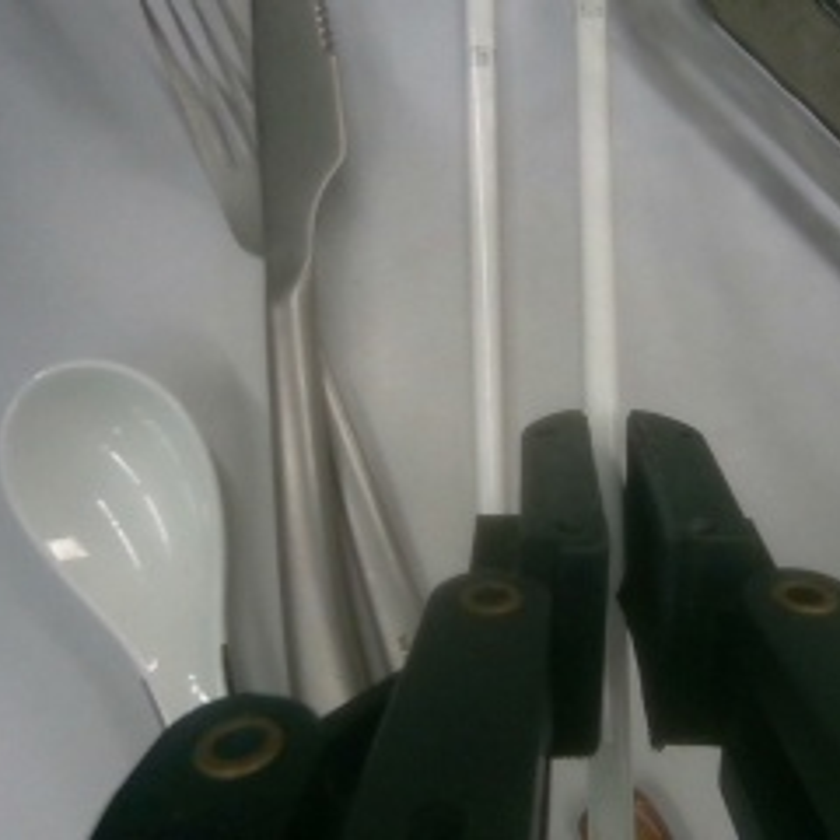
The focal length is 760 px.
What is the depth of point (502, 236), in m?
0.181
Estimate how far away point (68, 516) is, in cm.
16.1
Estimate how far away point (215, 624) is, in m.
0.158
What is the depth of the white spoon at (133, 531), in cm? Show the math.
Physical span ≈ 3.8 cm
Edges: (62, 570), (219, 486)
Apparent span = √((219 - 62)² + (570 - 486)²) = 178 px
Distance = focal length · physical span / apparent span = 760 · 3.8 / 178 = 16.2 cm
